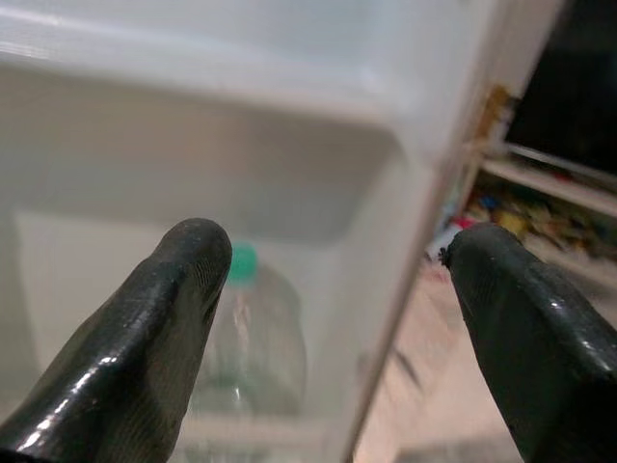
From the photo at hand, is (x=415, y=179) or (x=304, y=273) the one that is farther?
(x=304, y=273)

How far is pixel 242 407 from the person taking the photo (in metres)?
0.33

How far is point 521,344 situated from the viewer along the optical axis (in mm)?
70

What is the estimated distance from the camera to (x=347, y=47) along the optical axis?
0.702 feet

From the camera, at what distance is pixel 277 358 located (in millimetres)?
320

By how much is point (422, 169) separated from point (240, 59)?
0.11 metres

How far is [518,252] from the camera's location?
82 millimetres

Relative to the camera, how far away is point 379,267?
0.23 meters

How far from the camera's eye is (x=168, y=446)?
0.07 m

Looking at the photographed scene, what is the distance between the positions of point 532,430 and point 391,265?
0.15m

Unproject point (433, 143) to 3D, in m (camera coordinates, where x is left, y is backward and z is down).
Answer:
(-0.059, -0.184, -0.039)

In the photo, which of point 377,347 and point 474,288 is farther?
point 377,347

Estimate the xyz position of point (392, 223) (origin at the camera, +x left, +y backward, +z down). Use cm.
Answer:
(-4.6, -21.6, -0.1)

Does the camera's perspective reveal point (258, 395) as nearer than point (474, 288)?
No

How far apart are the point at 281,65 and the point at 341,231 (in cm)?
11.5

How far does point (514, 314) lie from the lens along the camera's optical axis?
0.07 metres

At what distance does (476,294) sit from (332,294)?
8.12 inches
